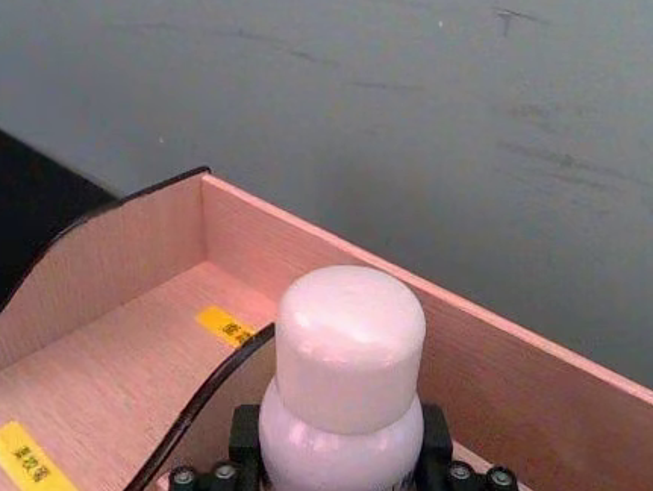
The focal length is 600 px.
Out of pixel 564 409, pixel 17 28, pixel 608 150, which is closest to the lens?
pixel 564 409

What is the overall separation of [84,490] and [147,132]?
33.6 centimetres

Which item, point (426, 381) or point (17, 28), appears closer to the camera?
point (426, 381)

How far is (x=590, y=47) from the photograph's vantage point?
0.25 metres

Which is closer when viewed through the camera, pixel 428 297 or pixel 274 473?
pixel 274 473

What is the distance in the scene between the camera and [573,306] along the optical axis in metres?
0.31

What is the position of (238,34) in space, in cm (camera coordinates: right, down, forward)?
(-5.6, -13.5, 37.7)

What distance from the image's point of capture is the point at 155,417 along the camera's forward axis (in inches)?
9.59

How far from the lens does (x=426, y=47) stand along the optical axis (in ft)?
0.98

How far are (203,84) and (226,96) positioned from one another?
0.076 ft

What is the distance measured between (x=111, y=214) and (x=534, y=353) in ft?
0.63

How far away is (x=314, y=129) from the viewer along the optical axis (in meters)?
0.37

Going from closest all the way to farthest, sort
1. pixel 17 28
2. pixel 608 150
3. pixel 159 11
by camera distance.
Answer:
pixel 608 150, pixel 159 11, pixel 17 28

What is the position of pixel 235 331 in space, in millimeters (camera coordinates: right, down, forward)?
(-44, 42, 290)

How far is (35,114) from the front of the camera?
0.61 meters

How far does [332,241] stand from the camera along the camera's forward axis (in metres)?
0.26

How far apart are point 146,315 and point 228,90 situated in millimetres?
181

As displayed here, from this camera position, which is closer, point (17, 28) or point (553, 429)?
point (553, 429)

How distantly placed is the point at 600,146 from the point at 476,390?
12.2 centimetres

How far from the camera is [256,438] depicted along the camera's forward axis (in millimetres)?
148

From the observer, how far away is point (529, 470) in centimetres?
23.9

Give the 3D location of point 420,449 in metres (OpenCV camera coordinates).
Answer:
(0.023, 0.050, 0.148)

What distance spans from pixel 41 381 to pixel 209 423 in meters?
0.10
